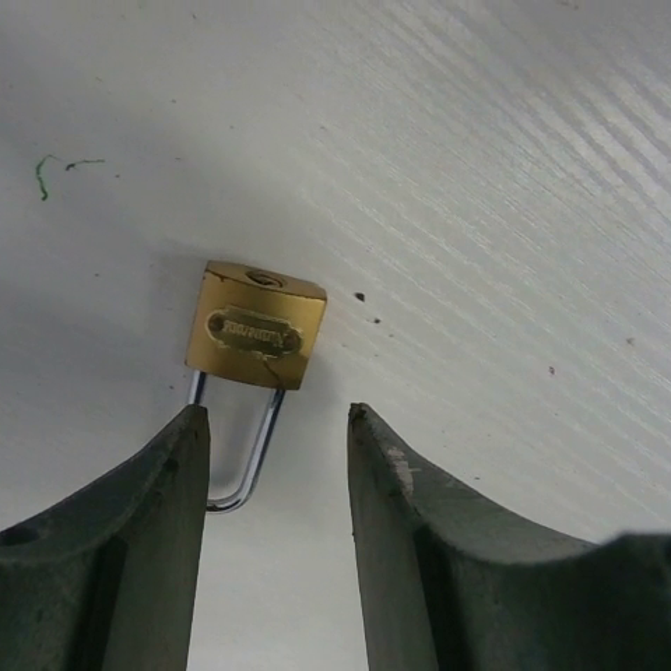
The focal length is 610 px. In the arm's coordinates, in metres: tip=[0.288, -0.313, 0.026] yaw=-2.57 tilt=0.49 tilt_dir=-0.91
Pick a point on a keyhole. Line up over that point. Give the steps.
Keyhole: pixel (259, 277)
Going straight down, the gripper lands at: (279, 386)
Offset right in the picture ~ -0.005 m
Offset up in the picture ~ 0.032 m
Picture right, in the arm's axes = (cos(yaw), sin(yaw)) = (cos(-2.57), sin(-2.57)) = (-0.841, -0.541)
Picture up, in the arm's axes = (-sin(yaw), cos(yaw)) = (0.541, -0.841)
Move = offset right * picture right + offset up * picture up = -0.005 * (-0.841, -0.541) + 0.032 * (0.541, -0.841) = (0.022, -0.024) m
Goal = tip + move = (0.288, -0.313) + (0.022, -0.024) = (0.310, -0.337) m
Distance to move = sqrt(0.022**2 + (-0.024)**2) = 0.033 m
Already lined up (within 0.02 m)? 0.033 >= 0.02, so no
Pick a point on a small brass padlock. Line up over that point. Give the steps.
Small brass padlock: pixel (256, 329)
Going straight down, the gripper lands at: (279, 386)
Offset right in the picture ~ -0.005 m
Offset up in the picture ~ 0.020 m
Picture right, in the arm's axes = (cos(yaw), sin(yaw)) = (cos(-2.57), sin(-2.57)) = (-0.841, -0.541)
Picture up, in the arm's axes = (-sin(yaw), cos(yaw)) = (0.541, -0.841)
Move = offset right * picture right + offset up * picture up = -0.005 * (-0.841, -0.541) + 0.020 * (0.541, -0.841) = (0.015, -0.014) m
Goal = tip + move = (0.288, -0.313) + (0.015, -0.014) = (0.303, -0.327) m
Distance to move = sqrt(0.015**2 + (-0.014)**2) = 0.021 m
Already lined up (within 0.02 m)? 0.021 >= 0.02, so no
